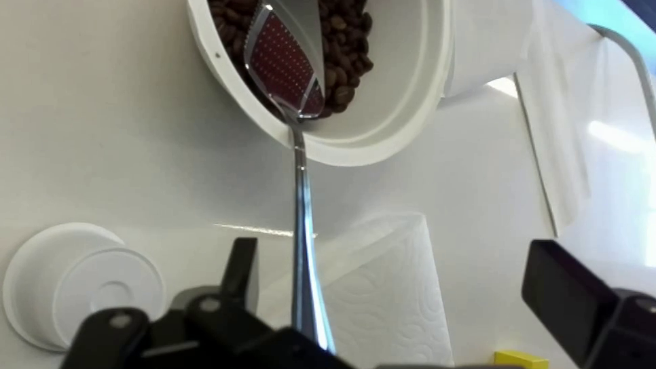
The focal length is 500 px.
Q: Looking at this photo, is point (478,60) or point (50,348) farther from where the picture was taken? Format: JSON
A: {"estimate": "point (478,60)"}
Q: Given point (48,226) and point (167,283), return the one closer to the camera. Format: JSON
A: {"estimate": "point (48,226)"}
Q: What distance separates point (352,176) from the camera? Give it in cm. Format: JSON
A: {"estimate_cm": 30}
Q: Distance, point (34,246) to point (191,41)? Give it in cm. Format: JSON
A: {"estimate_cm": 11}
Q: please estimate depth for point (191,41)
Give it in cm. Format: JSON
A: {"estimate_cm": 23}
Q: What distance separates point (34,246) from the camera? Give it in cm. Format: JSON
A: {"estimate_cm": 18}
